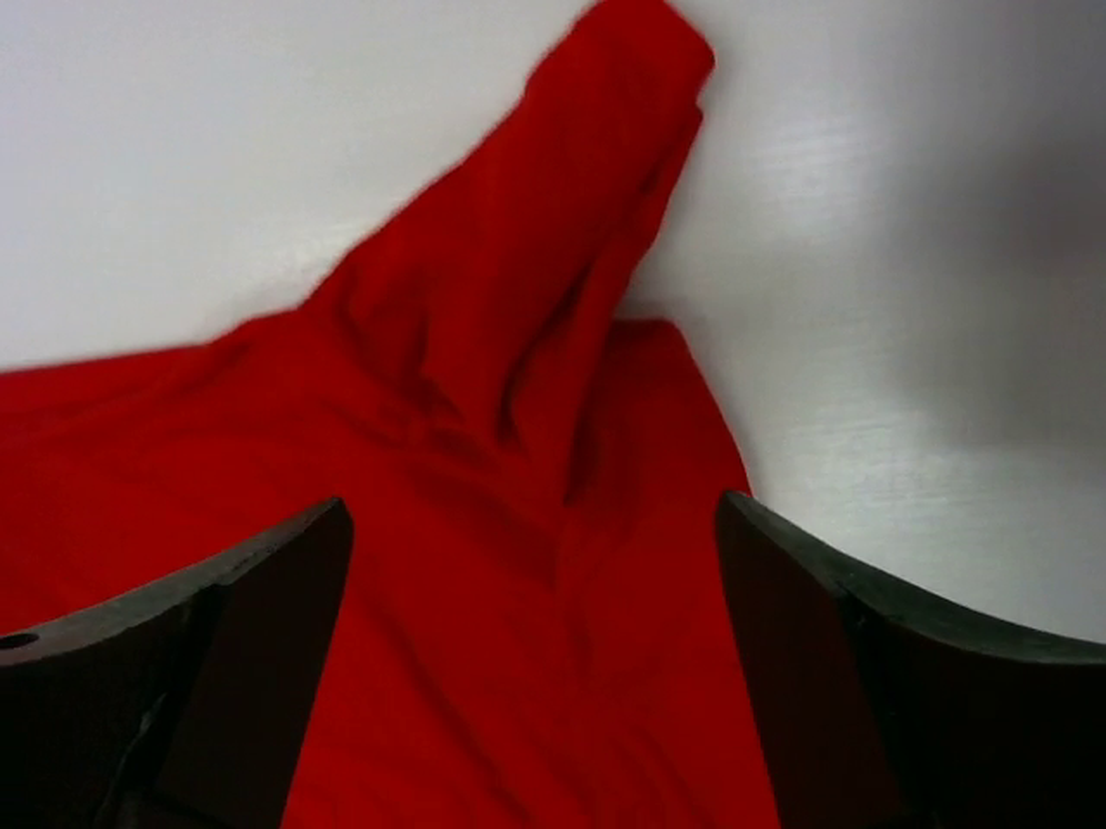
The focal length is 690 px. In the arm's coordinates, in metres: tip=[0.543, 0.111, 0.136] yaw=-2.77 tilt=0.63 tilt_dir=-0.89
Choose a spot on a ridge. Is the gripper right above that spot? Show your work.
Ridge: pixel (519, 329)
Going straight down, the gripper lands at: (598, 407)
Offset right in the image ≈ -0.024 m
Offset up in the image ≈ 0.027 m
Image right, in the arm's axes = (cos(yaw), sin(yaw)) = (cos(-2.77), sin(-2.77)) = (-0.932, -0.363)
Image up, in the arm's axes = (-sin(yaw), cos(yaw)) = (0.363, -0.932)
Move = offset right × image right + offset up × image up = -0.024 × (-0.932, -0.363) + 0.027 × (0.363, -0.932) = (0.032, -0.016) m
New position = tip + move = (0.543, 0.111) + (0.032, -0.016) = (0.575, 0.095) m
Distance to move = √(0.032² + (-0.016)²) = 0.036 m
Lined up (within 0.02 m)? 0.036 ≥ 0.02, so no
